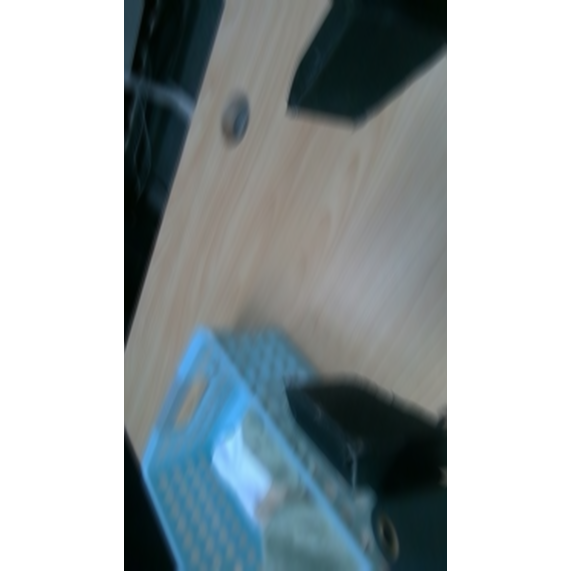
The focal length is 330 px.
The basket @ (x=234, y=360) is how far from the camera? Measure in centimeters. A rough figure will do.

25

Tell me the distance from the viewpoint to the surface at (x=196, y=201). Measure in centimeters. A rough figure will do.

41

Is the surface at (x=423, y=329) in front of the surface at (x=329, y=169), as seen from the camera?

yes

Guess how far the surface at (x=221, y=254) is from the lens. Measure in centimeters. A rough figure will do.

38

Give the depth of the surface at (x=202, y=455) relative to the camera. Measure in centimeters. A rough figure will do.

38

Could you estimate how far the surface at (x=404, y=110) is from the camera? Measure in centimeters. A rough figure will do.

23

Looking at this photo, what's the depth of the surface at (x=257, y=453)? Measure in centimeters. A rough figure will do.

29

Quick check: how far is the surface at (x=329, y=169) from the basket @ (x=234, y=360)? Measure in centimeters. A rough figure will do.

17

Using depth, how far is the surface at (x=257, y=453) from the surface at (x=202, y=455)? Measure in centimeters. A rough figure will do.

12

